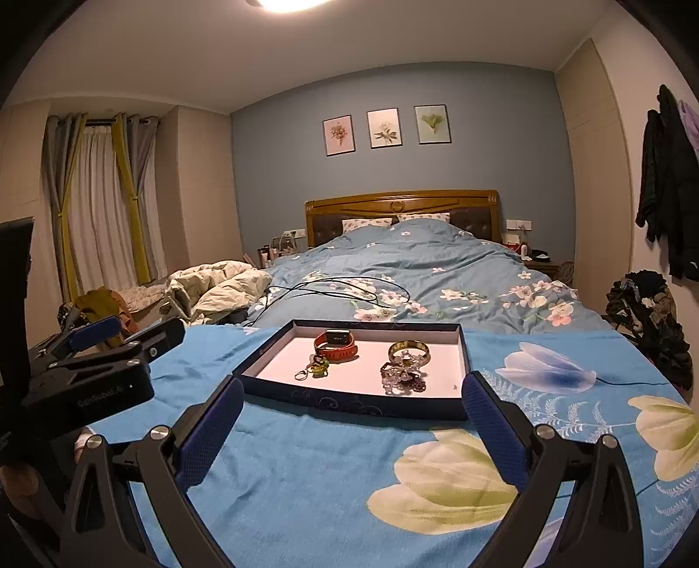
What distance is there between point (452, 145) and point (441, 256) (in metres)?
1.40

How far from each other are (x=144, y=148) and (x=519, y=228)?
12.316 feet

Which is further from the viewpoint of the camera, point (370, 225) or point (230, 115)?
point (230, 115)

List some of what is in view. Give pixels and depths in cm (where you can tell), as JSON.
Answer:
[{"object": "shallow dark-blue box tray", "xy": [350, 404], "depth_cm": 28.3}, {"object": "red-strapped watch", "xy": [335, 345]}, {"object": "small keyring charm", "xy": [316, 369]}, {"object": "gold bangle", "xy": [410, 352]}]

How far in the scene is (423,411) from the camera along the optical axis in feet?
0.85

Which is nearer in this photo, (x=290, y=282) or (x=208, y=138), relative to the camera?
(x=290, y=282)

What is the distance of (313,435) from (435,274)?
3.542 feet

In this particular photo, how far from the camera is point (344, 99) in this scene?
209.7 cm

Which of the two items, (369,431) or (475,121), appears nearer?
(369,431)

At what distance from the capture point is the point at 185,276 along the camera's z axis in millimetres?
874

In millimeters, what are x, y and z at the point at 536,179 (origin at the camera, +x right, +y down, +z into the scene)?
(1701, -1126, 1830)

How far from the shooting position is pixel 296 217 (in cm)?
269.1

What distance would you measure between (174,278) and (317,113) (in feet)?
7.62

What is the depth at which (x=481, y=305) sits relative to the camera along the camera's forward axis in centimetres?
77.6

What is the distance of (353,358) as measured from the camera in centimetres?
40.3

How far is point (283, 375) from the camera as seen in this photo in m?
0.37

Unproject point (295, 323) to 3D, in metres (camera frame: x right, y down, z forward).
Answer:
(-0.103, 0.040, 0.494)

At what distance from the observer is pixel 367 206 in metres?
2.35
